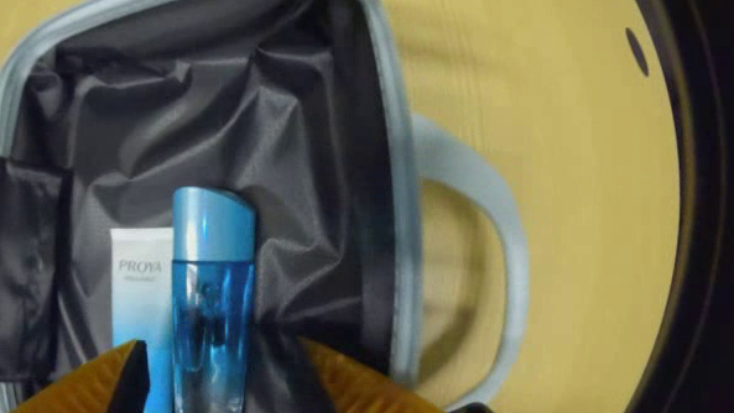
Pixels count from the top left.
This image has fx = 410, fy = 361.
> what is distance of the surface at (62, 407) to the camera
The camera is 0.067 m from the surface at (62, 407).
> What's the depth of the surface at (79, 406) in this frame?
0.070 m from the camera.
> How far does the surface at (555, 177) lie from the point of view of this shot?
The depth is 0.195 m.
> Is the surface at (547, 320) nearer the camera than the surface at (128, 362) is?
no
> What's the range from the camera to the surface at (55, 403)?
0.068 m or so.
